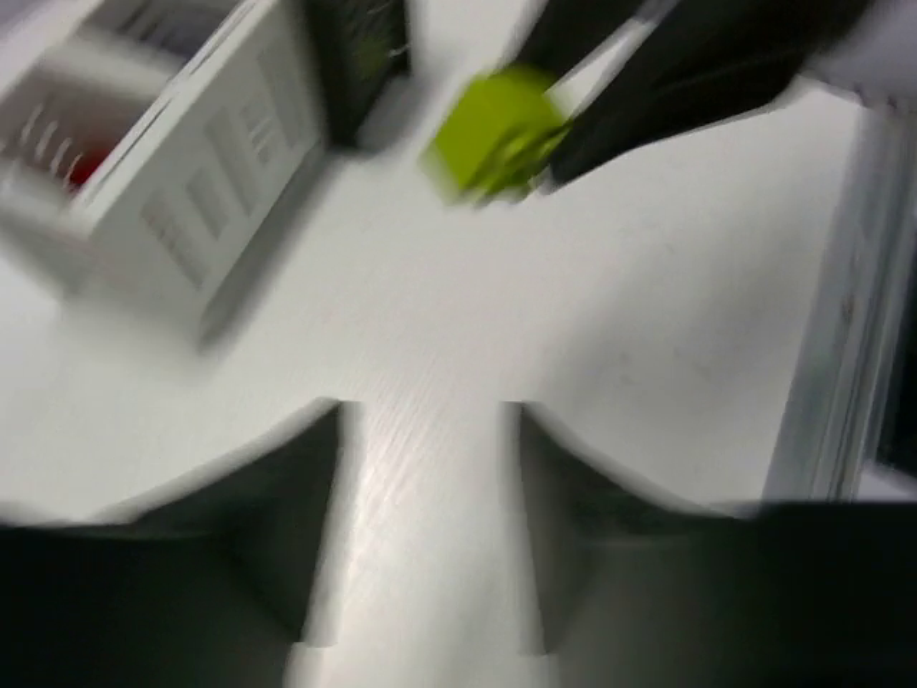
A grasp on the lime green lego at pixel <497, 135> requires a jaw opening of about 3.2 centimeters.
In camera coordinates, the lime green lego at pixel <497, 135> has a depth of 15.7 centimeters.
